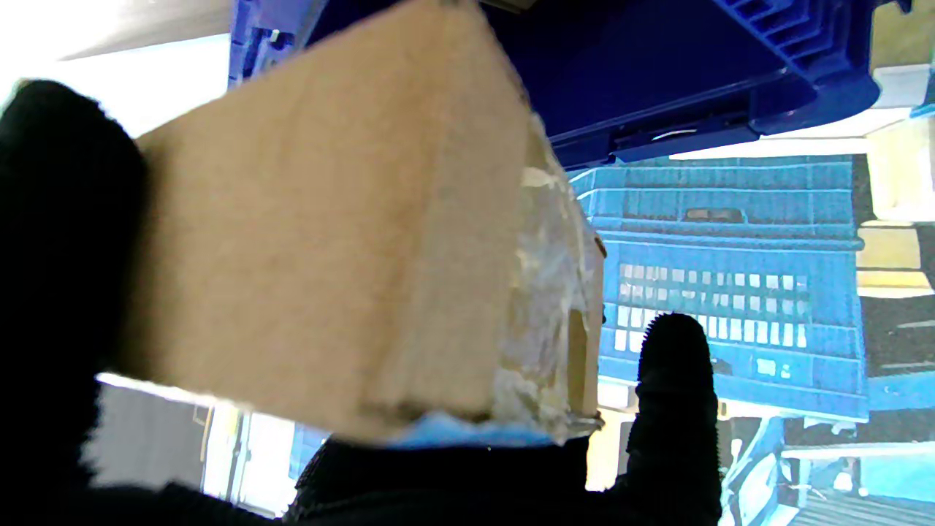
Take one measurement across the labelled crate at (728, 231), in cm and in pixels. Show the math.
Physical size ~ 17.0 cm
Edges: (714, 161), (724, 398)
Size in pixels = sqrt((724 - 714)**2 + (398 - 161)**2) = 237 px
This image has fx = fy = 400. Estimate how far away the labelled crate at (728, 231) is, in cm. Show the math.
Depth = focal length * physical size / size in pixels = 400 * 17.0 / 237 = 28.7 cm
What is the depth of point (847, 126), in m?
0.27
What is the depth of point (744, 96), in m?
0.17
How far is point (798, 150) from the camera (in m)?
0.28
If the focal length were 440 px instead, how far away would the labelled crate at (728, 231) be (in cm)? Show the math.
Depth = focal length * physical size / size in pixels = 440 * 17.0 / 237 = 31.6 cm
